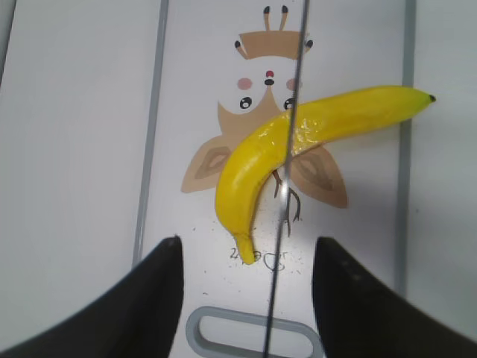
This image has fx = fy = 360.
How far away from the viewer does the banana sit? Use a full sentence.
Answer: Relative to the camera, the banana sits at a depth of 26.7 centimeters.
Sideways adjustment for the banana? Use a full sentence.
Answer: Seen from the wrist camera, the banana is offset from the fingertips by 6.2 centimeters right.
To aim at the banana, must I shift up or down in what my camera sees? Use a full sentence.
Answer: From the wrist cam's viewpoint, getting the tool on the banana means going up.
